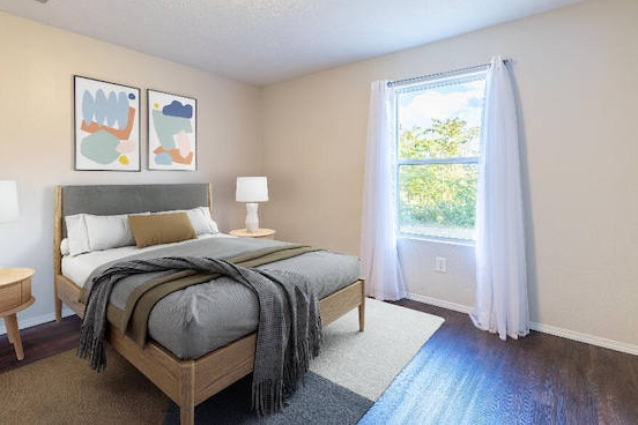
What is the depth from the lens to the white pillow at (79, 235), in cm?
283.4
